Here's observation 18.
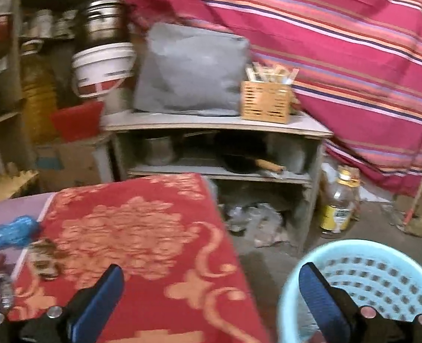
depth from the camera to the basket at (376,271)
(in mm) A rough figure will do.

256 mm, roughly.

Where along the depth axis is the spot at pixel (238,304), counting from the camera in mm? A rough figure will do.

The camera is 211 mm from the spot at pixel (238,304).

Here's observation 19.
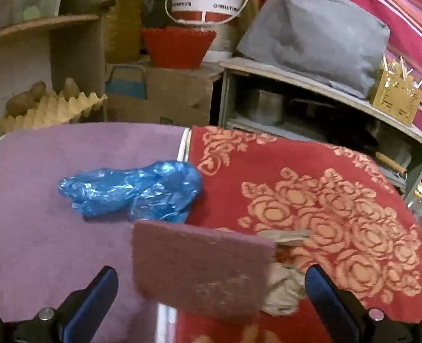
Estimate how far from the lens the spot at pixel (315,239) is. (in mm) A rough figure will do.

Somewhere near 191 mm.

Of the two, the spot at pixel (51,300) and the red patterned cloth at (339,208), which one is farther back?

I'd go with the red patterned cloth at (339,208).

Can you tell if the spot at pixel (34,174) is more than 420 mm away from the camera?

No.

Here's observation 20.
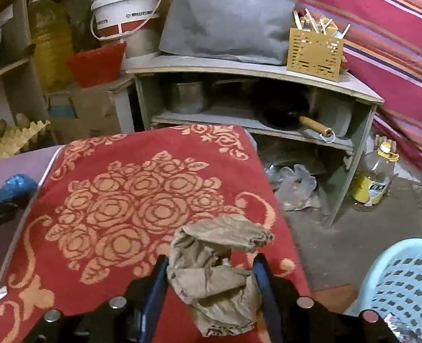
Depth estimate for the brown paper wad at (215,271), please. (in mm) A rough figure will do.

That's 105 mm.

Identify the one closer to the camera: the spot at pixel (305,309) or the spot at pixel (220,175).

That's the spot at pixel (305,309).

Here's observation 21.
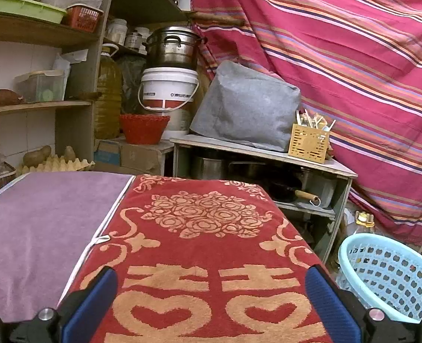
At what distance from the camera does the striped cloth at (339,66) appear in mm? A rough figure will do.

Close to 1016 mm.

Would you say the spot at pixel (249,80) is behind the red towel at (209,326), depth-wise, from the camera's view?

Yes.

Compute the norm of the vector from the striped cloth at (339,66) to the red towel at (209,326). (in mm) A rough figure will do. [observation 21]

I'd say 1314 mm.

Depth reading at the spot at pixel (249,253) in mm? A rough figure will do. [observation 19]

I'd estimate 112 mm.

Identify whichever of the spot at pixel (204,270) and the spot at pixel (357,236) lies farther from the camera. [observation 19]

I think the spot at pixel (357,236).

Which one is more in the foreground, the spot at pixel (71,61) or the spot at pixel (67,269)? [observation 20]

The spot at pixel (67,269) is closer to the camera.

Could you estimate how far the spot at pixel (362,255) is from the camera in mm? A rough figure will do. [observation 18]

It's roughly 265 mm from the lens.

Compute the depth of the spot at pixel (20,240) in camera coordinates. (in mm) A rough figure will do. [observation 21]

Close to 251 mm.

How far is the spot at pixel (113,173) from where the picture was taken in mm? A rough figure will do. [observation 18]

About 848 mm from the camera.

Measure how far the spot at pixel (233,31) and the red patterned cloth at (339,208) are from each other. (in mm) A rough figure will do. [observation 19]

Close to 784 mm.

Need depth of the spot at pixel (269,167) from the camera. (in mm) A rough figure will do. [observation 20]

853 mm.

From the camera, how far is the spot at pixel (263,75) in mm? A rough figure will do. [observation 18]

The spot at pixel (263,75) sits about 701 mm away.

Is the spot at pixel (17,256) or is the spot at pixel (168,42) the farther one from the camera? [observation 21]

The more distant is the spot at pixel (168,42).

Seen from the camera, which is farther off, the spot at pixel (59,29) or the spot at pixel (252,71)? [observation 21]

The spot at pixel (252,71) is deeper.

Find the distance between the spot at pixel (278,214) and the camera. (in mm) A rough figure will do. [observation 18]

Around 921 mm.

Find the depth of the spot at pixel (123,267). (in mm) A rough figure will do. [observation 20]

About 193 mm from the camera.

